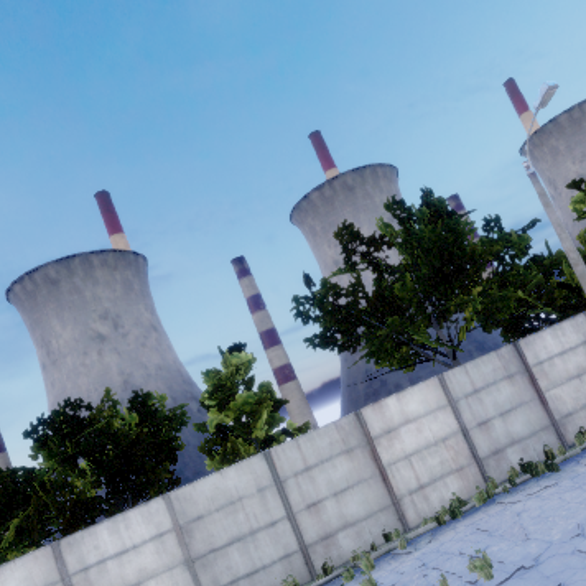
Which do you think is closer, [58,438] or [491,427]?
[491,427]

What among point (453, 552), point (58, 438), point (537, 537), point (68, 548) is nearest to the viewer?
point (537, 537)

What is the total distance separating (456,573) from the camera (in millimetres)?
10262

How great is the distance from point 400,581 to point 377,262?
43.5 ft

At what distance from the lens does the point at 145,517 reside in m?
14.1

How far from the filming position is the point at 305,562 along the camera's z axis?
14122mm

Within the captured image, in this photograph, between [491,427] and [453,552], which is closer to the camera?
[453,552]

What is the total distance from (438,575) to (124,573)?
8.16 m

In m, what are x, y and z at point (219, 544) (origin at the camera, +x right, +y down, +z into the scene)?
(-1.93, 6.82, 14.00)

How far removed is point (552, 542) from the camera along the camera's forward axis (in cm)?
982

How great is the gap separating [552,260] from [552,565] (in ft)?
58.5

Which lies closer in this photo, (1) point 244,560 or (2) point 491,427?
(1) point 244,560

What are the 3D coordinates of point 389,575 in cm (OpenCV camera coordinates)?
(228, 665, 1182)

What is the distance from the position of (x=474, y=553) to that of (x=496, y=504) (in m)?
3.15

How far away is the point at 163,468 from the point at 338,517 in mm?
7276

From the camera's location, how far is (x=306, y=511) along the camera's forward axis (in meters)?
14.5

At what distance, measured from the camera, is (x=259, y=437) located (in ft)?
68.6

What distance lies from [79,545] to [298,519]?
18.7ft

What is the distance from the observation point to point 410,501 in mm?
14872

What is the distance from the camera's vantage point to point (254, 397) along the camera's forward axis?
66.1 ft

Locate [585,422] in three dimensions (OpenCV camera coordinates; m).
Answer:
(9.45, 4.23, 16.09)

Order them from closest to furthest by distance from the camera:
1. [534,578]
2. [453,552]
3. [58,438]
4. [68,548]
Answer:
[534,578]
[453,552]
[68,548]
[58,438]

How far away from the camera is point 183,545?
45.8 feet
